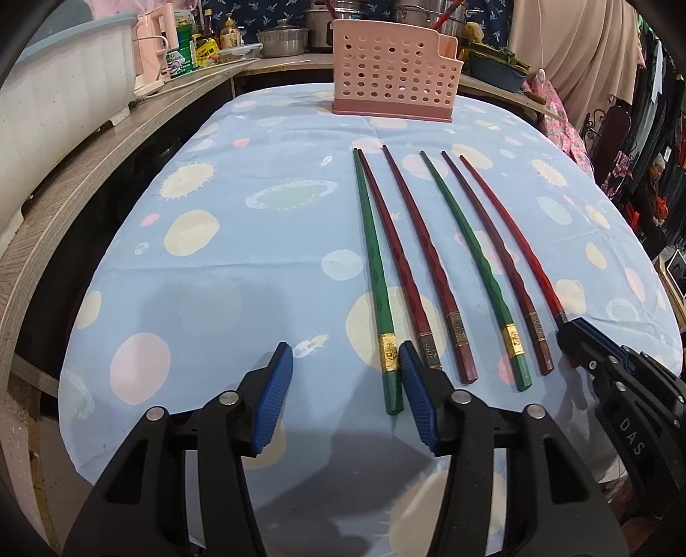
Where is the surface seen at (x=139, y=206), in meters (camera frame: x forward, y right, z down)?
(0.201, -0.208, -0.072)

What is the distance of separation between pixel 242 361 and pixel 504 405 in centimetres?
13.8

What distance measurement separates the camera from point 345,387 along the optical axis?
11.6 centimetres

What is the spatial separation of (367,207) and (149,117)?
288 millimetres

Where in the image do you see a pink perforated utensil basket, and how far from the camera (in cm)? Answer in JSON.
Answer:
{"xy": [396, 71], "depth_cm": 26.9}

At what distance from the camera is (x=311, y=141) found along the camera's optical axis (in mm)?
260

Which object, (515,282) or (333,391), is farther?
(515,282)

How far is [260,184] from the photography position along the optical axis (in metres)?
0.211

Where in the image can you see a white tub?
(56, 99)

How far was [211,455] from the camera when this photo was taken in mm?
50

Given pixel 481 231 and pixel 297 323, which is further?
pixel 481 231

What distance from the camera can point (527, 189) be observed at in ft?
0.753

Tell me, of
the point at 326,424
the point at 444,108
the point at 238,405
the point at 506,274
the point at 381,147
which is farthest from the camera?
the point at 444,108

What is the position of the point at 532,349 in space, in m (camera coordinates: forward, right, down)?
(0.124, 0.114, 0.043)

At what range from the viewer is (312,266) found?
6.24 inches

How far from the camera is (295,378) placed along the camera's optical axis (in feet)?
0.388

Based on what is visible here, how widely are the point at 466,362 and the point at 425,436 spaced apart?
6.2 cm

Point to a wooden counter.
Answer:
(81,180)

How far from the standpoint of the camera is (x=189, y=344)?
125mm

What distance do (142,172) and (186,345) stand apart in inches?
19.57
